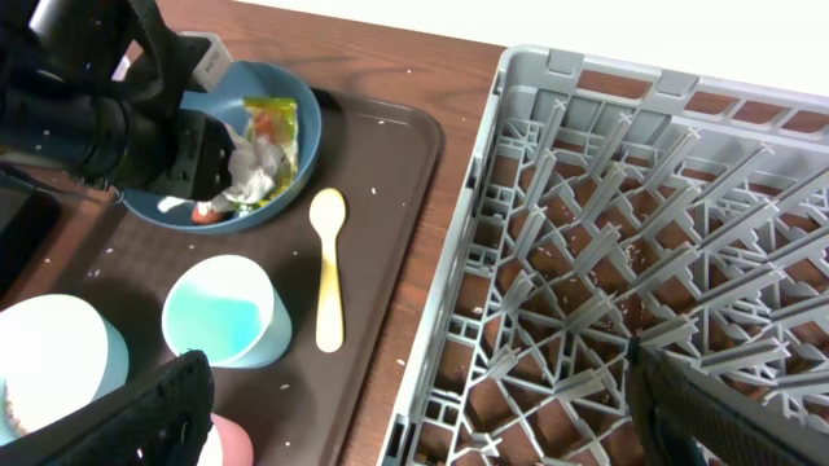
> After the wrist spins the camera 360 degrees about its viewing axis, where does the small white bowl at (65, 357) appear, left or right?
left
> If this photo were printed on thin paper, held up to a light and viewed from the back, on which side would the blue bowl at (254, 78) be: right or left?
right
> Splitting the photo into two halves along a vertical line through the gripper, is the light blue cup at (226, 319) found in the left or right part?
left
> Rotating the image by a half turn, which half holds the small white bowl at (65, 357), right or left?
right
